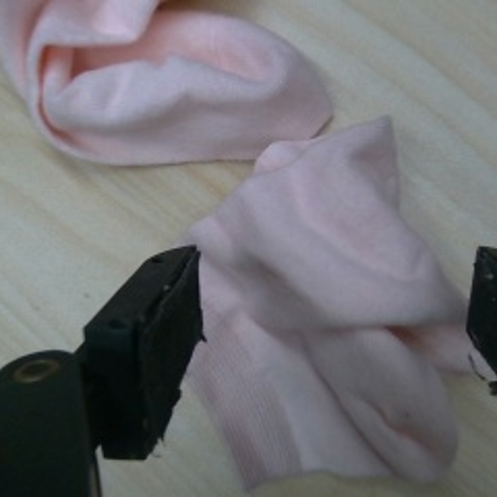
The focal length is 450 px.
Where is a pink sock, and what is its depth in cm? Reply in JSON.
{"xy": [154, 85], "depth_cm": 13.5}
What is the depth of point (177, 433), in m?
0.136
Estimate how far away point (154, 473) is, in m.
0.135
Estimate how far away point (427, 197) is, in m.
0.138
